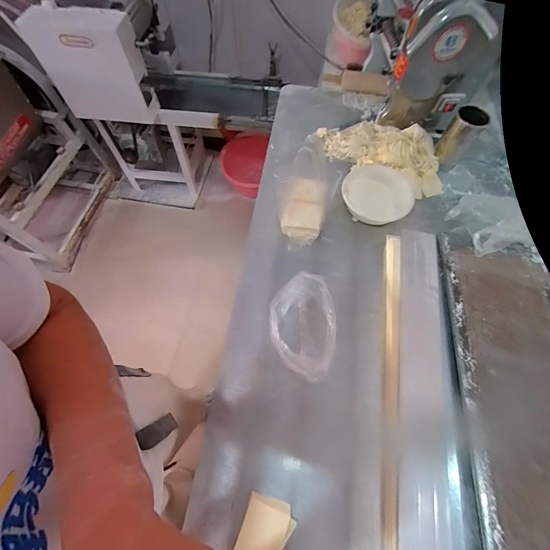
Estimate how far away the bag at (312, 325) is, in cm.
63.1
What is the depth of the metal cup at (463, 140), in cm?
84.1
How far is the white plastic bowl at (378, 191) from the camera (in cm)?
78.8
